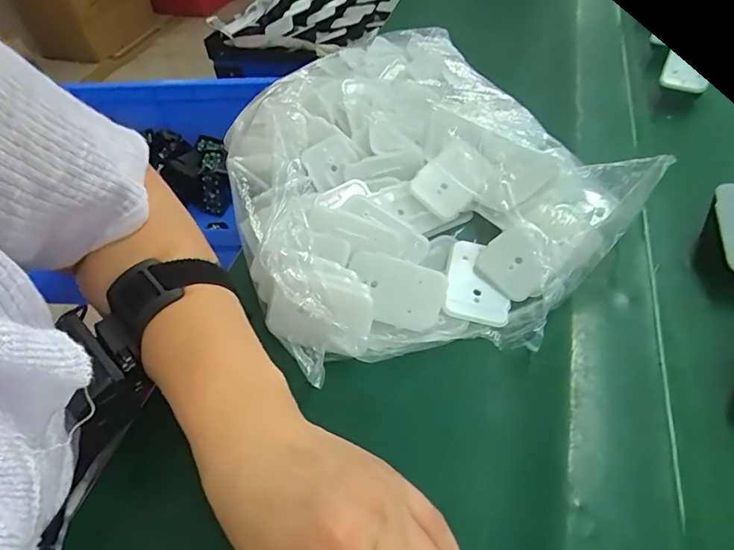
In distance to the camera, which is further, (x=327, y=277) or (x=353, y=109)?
(x=353, y=109)

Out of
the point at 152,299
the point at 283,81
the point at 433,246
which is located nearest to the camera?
the point at 152,299

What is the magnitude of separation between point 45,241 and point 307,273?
13.8 centimetres

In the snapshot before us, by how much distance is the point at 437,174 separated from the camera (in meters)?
0.367

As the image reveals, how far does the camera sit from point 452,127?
0.372 m

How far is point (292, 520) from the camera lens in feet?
0.612

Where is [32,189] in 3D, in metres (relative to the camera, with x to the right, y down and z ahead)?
(-0.150, -0.038, 0.221)

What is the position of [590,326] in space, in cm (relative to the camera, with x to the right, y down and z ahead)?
(13.7, 3.1, 30.2)

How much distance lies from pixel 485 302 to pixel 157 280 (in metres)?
0.196

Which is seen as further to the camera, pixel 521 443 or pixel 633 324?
pixel 633 324

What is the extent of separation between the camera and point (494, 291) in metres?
0.321

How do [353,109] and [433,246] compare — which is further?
[353,109]

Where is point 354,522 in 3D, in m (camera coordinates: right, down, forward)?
(-0.005, 0.095, 0.189)

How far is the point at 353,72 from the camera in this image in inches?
17.60

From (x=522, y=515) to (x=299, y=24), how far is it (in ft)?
3.257

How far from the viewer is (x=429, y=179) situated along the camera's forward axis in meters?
0.367

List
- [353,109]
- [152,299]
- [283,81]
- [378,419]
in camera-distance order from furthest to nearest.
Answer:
1. [283,81]
2. [353,109]
3. [378,419]
4. [152,299]

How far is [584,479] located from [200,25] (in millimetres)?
2147

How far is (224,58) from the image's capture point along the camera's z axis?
99.5 centimetres

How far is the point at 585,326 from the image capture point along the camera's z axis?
0.301 m

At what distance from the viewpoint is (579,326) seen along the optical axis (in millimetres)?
301

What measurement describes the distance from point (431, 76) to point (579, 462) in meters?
0.322

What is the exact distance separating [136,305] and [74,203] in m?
0.059
